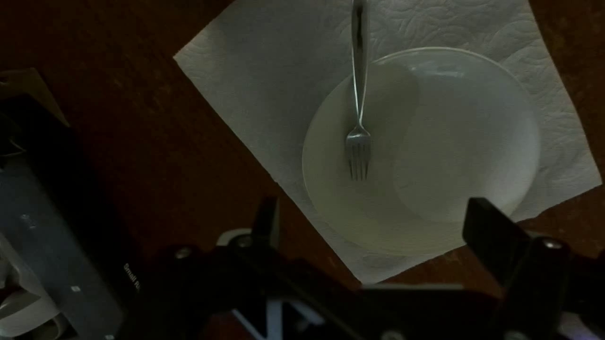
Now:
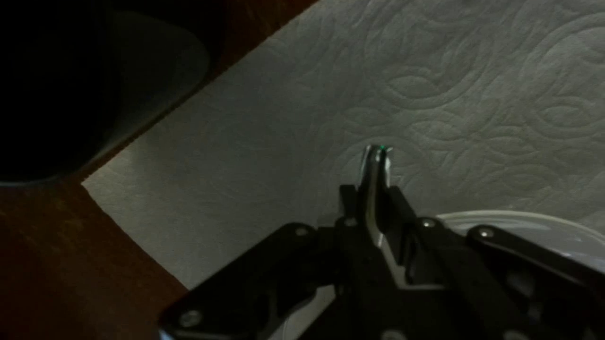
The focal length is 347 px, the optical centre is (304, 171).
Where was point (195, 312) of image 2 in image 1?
on the gripper
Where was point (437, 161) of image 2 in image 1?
[397, 27]
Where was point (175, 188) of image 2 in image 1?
[233, 56]
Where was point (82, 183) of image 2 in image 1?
[173, 57]
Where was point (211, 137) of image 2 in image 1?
[257, 17]
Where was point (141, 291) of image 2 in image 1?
[206, 143]
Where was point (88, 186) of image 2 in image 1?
[177, 58]
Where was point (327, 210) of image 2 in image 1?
[330, 68]
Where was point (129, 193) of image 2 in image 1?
[204, 61]
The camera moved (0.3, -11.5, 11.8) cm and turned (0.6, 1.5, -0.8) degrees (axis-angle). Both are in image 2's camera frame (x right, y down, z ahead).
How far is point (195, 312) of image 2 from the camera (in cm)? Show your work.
In image 1: it moves with the camera, so can't triangulate
Estimated depth ≈ 8.4 cm
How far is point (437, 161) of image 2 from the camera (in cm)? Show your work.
In image 1: (397, 27)
Lens distortion: small
Corrected for the turn = (397, 27) rotated by (-0.6, -1.5, 0.8) degrees = (389, 33)
Parallax in y = 33 - 161 = -128 px
Pixels from centre = 33 - 171 = -138 px
Depth = (focal length × move down - pixels from centre × move ahead) / parallax = (347 × (-11.5) - (-138) × 11.8) / (-128) = (-3990.5 - (-1628.4)) / (-128) = -2362.1 / (-128) = 18.5 cm
